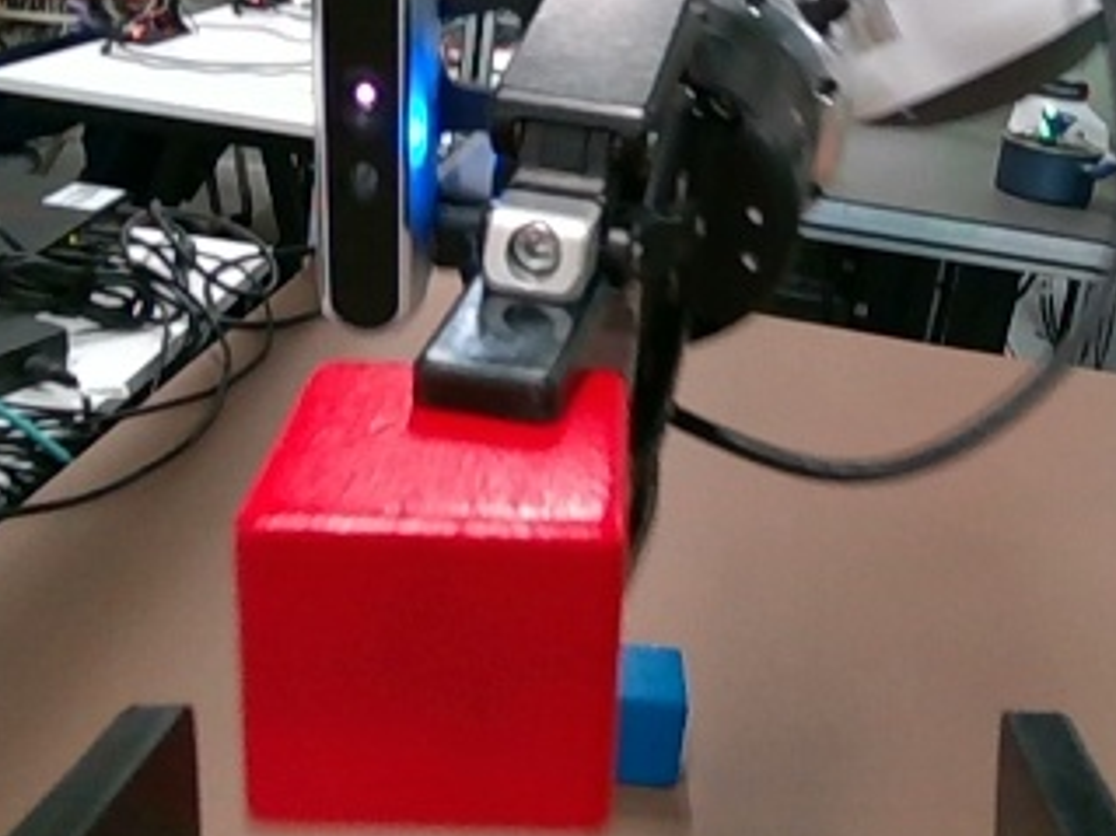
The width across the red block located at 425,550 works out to 7.1 centimeters.
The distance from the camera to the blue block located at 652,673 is 67.7 centimeters.
